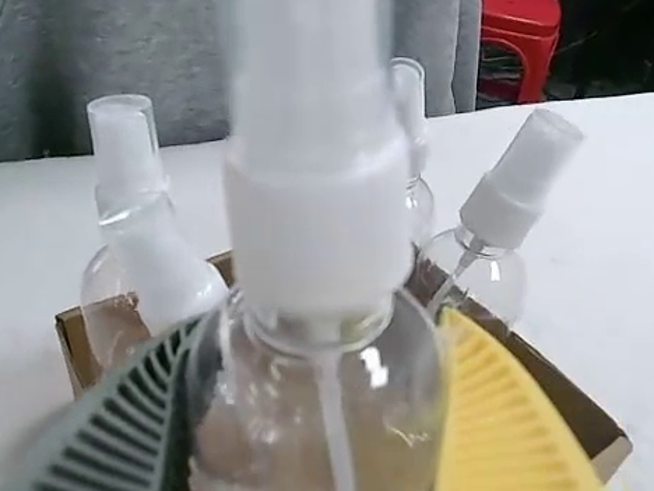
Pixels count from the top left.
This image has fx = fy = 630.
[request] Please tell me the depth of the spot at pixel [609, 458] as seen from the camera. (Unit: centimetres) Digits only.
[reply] 23.8
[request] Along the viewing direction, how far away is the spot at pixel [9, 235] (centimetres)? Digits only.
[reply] 38.8
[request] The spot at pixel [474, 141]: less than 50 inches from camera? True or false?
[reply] True
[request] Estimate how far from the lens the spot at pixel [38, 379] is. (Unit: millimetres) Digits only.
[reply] 303
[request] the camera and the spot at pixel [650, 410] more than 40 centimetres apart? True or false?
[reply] False
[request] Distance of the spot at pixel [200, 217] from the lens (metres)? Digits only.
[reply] 0.427
